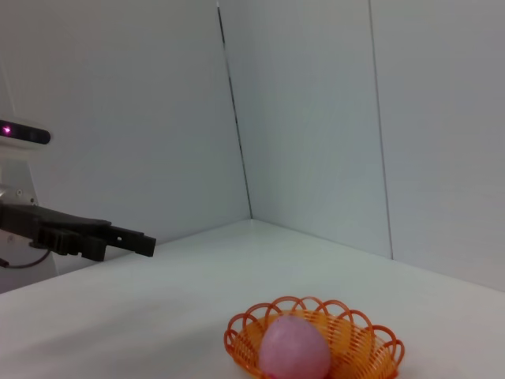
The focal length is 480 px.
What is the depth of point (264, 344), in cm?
41.8
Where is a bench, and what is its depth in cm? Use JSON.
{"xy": [198, 293], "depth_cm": 67.5}
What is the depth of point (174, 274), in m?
0.764
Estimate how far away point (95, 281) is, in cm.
78.8
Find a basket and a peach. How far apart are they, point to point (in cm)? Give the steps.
Basket: at (371, 347), depth ~ 42.8 cm
Peach: at (293, 346), depth ~ 40.3 cm
Offset in the image plane ~ 7.1 cm
Depth offset = 42.8 - 40.3 = 2.5 cm
Total distance = sqrt(offset in the image plane**2 + depth offset**2) = sqrt(7.1**2 + 2.5**2) = 7.5 cm
